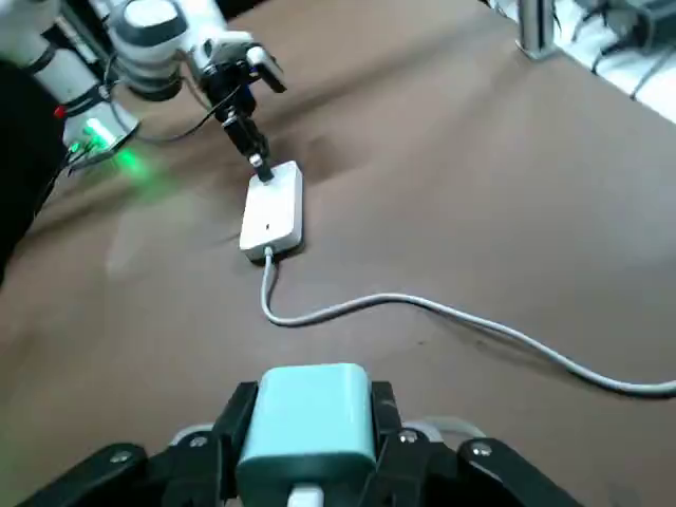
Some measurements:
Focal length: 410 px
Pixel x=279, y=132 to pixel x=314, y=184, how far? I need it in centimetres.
22.7
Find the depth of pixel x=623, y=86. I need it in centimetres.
54.2
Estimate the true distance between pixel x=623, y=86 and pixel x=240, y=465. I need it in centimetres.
65.6
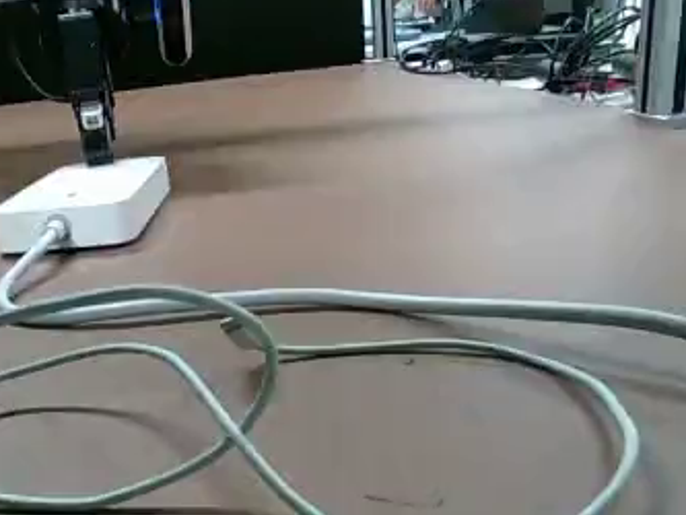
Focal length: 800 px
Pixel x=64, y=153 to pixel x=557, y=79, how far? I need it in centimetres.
63.2
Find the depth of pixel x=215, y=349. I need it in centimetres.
31.0
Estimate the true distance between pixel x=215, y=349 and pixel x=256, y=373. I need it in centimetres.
3.0
